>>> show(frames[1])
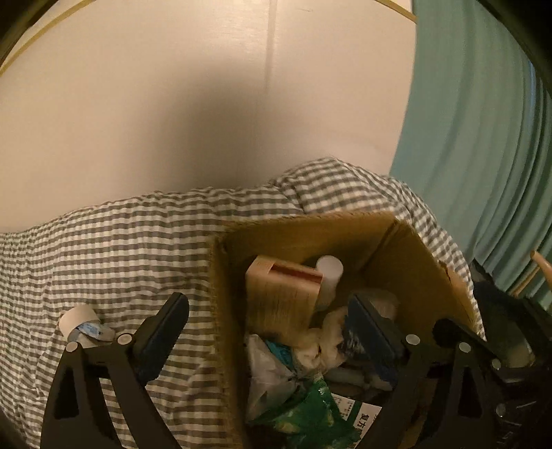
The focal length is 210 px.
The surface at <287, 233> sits 22.9 centimeters from the camera.
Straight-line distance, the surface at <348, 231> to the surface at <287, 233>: 7.1 centimeters.
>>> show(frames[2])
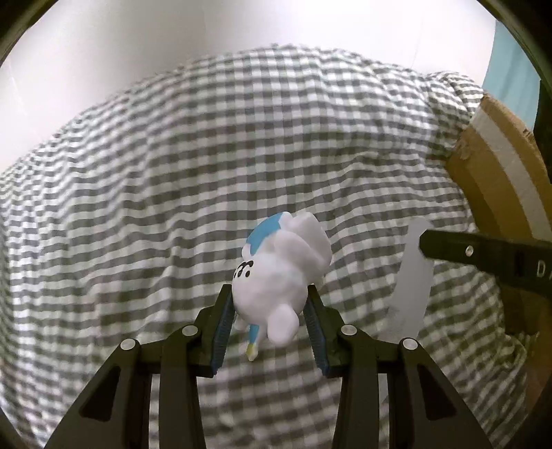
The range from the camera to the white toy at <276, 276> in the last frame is 9.3 centimeters.
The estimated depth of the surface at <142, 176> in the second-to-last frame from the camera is 34.1 centimeters.
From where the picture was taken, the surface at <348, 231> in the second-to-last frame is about 23.3 centimeters away.
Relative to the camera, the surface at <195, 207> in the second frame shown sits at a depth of 18.7 centimeters.
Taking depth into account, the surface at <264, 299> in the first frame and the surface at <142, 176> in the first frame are 32.7 centimeters apart.
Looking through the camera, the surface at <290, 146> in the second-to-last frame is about 38.5 centimeters away.
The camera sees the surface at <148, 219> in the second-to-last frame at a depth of 29.8 centimeters.
